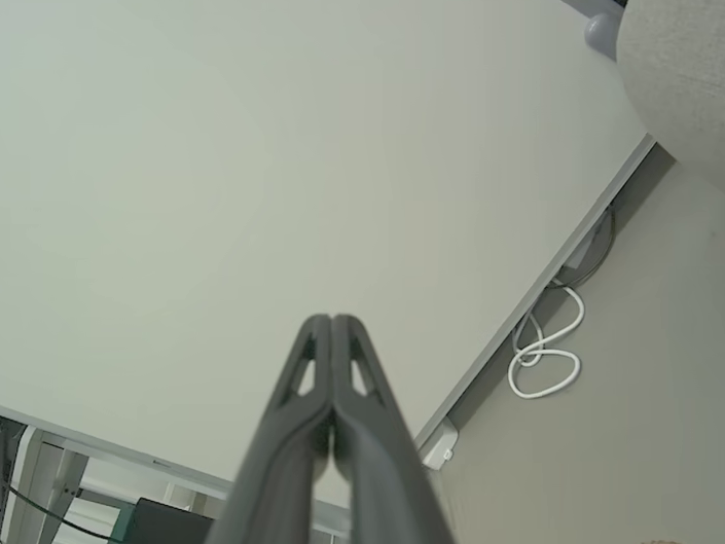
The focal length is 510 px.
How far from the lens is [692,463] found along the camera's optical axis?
1.812 ft

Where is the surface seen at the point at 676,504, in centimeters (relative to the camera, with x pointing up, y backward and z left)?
(-25.5, -54.5, -34.3)

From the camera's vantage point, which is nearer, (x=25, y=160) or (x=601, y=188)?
(x=25, y=160)

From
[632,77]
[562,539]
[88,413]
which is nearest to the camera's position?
[632,77]

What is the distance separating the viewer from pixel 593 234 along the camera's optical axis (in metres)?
0.840

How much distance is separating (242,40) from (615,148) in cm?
52.8

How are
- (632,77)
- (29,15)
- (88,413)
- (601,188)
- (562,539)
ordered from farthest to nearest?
(88,413) > (601,188) > (562,539) > (29,15) > (632,77)

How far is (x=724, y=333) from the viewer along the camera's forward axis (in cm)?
58.7

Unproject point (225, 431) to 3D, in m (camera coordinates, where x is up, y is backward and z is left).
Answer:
(-0.299, -0.914, 0.258)

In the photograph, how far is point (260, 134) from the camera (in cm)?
68.5

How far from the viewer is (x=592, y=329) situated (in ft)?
2.547

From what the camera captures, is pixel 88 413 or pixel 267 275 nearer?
pixel 267 275

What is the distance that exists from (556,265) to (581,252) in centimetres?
6.5

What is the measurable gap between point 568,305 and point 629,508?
34.1 cm

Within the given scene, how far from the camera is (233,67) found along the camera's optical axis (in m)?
0.645

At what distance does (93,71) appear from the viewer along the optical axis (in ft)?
2.066

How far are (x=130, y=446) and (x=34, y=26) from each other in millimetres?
709

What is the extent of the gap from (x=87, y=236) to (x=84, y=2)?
308 millimetres

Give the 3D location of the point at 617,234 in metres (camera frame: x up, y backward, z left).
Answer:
(0.057, -0.818, -0.400)

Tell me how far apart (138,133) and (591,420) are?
73.2cm

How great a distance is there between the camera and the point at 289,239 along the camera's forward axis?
0.755 meters

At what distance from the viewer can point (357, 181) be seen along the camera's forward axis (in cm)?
72.5

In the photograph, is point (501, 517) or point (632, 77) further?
point (501, 517)
